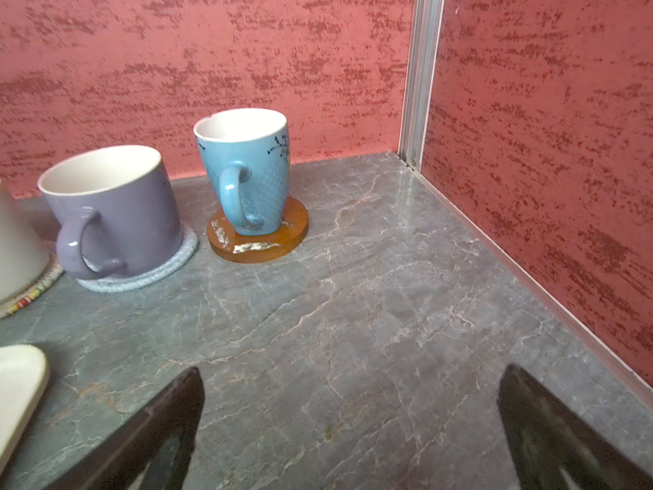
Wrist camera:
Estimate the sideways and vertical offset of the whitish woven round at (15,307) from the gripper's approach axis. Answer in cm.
Go 27 cm left and 9 cm down.

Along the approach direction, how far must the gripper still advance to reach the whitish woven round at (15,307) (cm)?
Still 13 cm.

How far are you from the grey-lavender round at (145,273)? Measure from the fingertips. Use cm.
My estimate: 26 cm.

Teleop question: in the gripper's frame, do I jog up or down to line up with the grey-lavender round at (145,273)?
Move down.

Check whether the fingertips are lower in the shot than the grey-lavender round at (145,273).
Yes.

